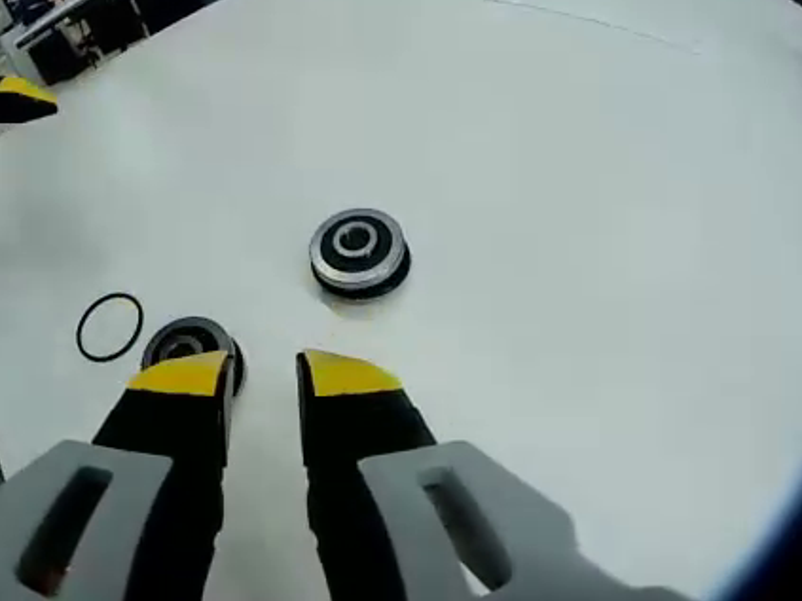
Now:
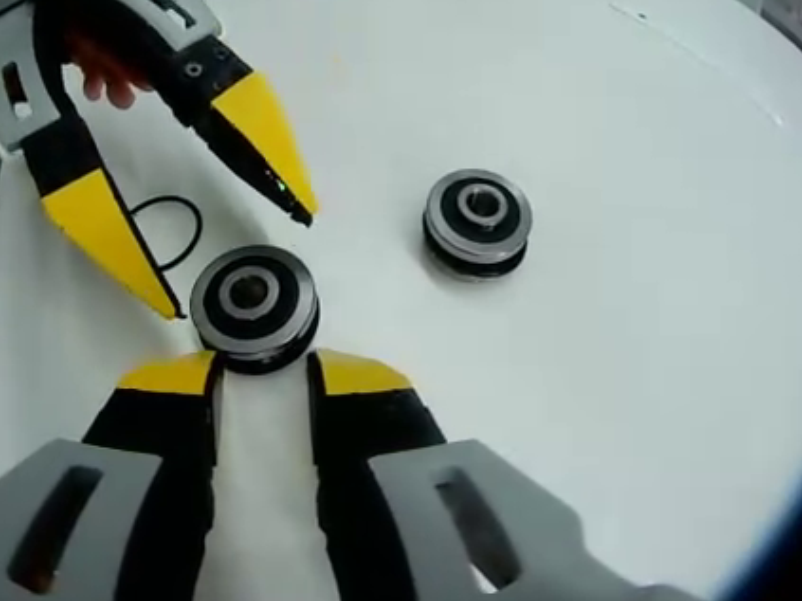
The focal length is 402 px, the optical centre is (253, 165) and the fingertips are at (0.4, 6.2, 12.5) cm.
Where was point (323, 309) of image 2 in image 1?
[245, 355]
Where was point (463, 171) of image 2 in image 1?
[335, 216]
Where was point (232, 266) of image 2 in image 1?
[165, 339]
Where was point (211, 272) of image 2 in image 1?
[151, 347]
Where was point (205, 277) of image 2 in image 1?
[148, 353]
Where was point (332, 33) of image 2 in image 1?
[219, 114]
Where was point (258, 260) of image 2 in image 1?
[184, 330]
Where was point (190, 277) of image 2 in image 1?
[138, 356]
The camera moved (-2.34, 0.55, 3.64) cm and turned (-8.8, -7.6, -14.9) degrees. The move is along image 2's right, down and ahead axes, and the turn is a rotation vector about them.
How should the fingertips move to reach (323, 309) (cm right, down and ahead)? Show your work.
In image 1: (245, 355)
Lens distortion: too large to triangulate
Depth by eye ~ 13.3 cm
Right of the camera ~ 2.4 cm
Down from the camera ~ 5.1 cm
Offset = (right, down, depth) - fingertips = (2.4, 5.1, 13.3) - (0.4, 6.2, 12.5) = (2.0, -1.1, 0.8) cm
Would closing now pinch that exact spot? maybe
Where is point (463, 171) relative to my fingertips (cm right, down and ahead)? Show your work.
In image 1: (335, 216)
Lens distortion: too large to triangulate
Depth by eye ~ 14.2 cm
Right of the camera ~ 8.2 cm
Down from the camera ~ 0.2 cm
Offset = (right, down, depth) - fingertips = (8.2, 0.2, 14.2) - (0.4, 6.2, 12.5) = (7.8, -6.0, 1.7) cm
Would closing now pinch that exact spot? no
